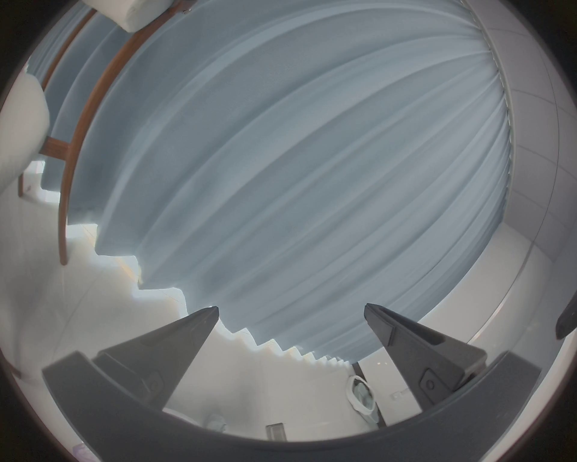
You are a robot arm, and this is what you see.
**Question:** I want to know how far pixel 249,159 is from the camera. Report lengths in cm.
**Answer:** ~30.6 cm

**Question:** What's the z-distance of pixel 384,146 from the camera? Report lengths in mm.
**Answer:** ~360 mm

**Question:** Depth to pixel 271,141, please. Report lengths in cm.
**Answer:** ~30.8 cm

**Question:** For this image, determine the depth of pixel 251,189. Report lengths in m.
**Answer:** ~0.364 m

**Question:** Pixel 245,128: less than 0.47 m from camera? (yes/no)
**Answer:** Yes

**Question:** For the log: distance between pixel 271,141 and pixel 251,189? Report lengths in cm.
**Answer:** ~12.1 cm

